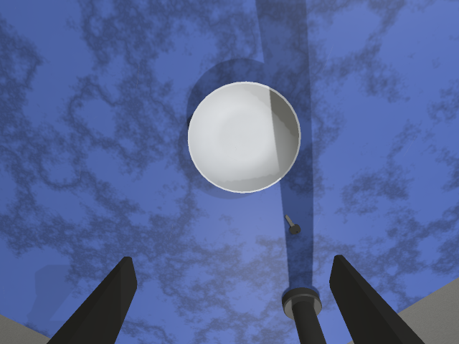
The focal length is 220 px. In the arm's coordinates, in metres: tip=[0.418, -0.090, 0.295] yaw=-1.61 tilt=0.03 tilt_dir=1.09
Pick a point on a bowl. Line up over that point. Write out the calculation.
Bowl: at (244, 137)
Going straight down, the gripper lands at: (235, 133)
Gap right in the image ~ 0.015 m
Gap up in the image ~ -0.006 m
Image right, in the arm's axes = (cos(yaw), sin(yaw)) = (cos(-1.61), sin(-1.61)) = (-0.039, -0.999)
Image up, in the arm's axes = (-sin(yaw), cos(yaw)) = (0.999, -0.039)
Move = gap right * image right + gap up * image up = 0.015 * (-0.039, -0.999) + (-0.006) * (0.999, -0.039) = (-0.007, -0.015) m
Target = tip + move = (0.418, -0.090) + (-0.007, -0.015) = (0.411, -0.105) m
Length of the move = sqrt((-0.007)**2 + (-0.015)**2) = 0.017 m
Lined up already (within 0.02 m)? 0.017 < 0.02, so yes
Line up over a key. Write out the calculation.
Key: at (293, 226)
Going straight down, the gripper lands at: (235, 133)
Gap right in the image ~ 0.120 m
Gap up in the image ~ -0.192 m
Image right, in the arm's axes = (cos(yaw), sin(yaw)) = (cos(-1.61), sin(-1.61)) = (-0.039, -0.999)
Image up, in the arm's axes = (-sin(yaw), cos(yaw)) = (0.999, -0.039)
Move = gap right * image right + gap up * image up = 0.120 * (-0.039, -0.999) + (-0.192) * (0.999, -0.039) = (-0.196, -0.112) m
Target = tip + move = (0.418, -0.090) + (-0.196, -0.112) = (0.222, -0.202) m
Length of the move = sqrt((-0.196)**2 + (-0.112)**2) = 0.226 m
Lined up already (within 0.02 m)? 0.226 >= 0.02, so no
